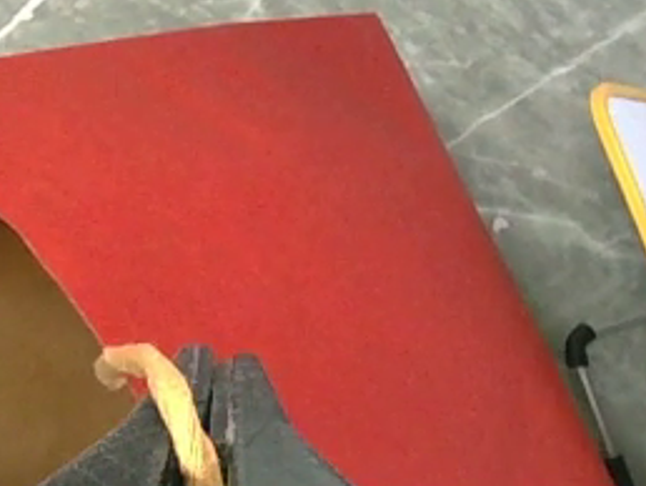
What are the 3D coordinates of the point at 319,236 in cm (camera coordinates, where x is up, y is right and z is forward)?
(0.2, -0.2, 33.5)

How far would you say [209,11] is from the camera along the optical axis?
20.67 inches

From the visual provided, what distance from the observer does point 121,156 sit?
296 millimetres

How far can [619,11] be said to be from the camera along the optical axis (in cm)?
61.0

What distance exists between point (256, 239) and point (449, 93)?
278mm

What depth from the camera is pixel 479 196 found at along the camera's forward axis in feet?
1.789

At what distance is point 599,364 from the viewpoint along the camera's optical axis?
539 mm

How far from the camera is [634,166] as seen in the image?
16.29 inches

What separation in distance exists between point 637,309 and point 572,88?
5.21 inches

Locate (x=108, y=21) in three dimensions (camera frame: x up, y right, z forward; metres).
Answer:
(0.115, -0.112, 0.506)

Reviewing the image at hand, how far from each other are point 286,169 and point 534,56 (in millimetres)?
280

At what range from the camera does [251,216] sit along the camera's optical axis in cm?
31.6

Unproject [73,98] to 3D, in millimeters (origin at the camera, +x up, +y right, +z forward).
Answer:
(45, -79, 305)

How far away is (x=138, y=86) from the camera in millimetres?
332

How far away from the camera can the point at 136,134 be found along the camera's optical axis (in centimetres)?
31.0
